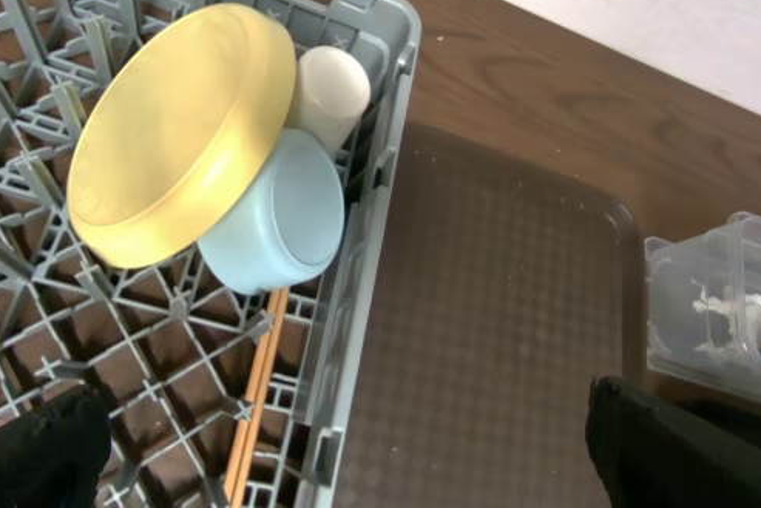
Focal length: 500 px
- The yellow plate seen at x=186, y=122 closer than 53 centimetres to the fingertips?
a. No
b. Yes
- b
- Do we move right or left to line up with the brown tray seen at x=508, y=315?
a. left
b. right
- b
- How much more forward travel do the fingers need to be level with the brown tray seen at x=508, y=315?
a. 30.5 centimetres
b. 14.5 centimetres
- a
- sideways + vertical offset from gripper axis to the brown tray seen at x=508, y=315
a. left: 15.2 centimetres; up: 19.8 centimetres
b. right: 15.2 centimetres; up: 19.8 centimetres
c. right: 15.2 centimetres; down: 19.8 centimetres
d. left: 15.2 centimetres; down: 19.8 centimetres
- c
